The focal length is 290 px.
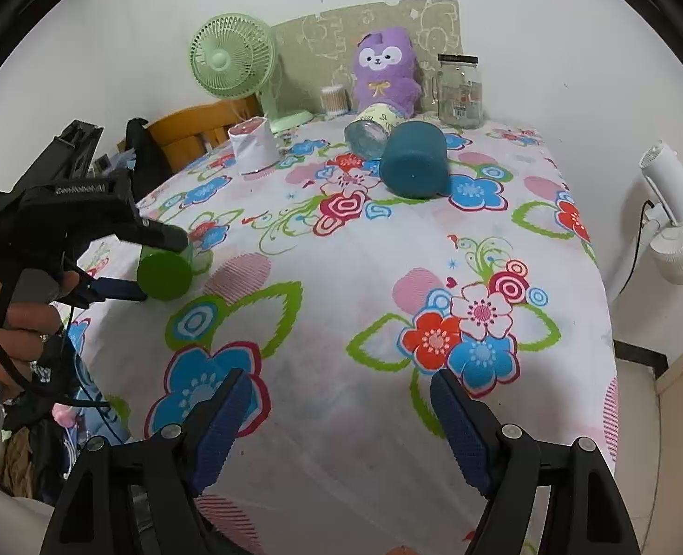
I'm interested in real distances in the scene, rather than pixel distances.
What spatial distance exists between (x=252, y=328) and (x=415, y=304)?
105 millimetres

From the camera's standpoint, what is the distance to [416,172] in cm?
23.9

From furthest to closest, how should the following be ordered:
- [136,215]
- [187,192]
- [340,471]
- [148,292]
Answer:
1. [187,192]
2. [148,292]
3. [136,215]
4. [340,471]

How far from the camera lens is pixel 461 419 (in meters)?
0.077

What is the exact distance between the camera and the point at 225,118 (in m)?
0.737

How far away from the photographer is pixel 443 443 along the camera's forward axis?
0.109 meters

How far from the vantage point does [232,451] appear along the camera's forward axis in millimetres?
119

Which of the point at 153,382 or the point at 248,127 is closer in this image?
the point at 153,382

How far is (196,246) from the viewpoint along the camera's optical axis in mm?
271

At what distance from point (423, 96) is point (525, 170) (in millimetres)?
360

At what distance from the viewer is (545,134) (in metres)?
0.454

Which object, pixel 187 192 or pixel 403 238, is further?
pixel 187 192

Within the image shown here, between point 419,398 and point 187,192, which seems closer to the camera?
point 419,398

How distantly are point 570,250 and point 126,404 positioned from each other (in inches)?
14.31

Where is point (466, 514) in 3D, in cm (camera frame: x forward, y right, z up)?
(8.2, 5.4, -10.0)

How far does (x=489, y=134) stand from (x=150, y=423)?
1.880ft

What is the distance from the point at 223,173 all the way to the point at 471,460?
0.500 meters

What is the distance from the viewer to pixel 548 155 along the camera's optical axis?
331 millimetres

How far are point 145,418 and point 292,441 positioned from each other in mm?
105

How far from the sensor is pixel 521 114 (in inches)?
17.99

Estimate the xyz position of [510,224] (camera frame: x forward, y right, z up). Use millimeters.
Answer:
(213, 146, 48)

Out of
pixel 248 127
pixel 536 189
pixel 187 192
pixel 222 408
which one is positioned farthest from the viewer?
pixel 187 192

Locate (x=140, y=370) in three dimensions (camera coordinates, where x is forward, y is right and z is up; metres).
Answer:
(0.166, -0.150, -0.066)
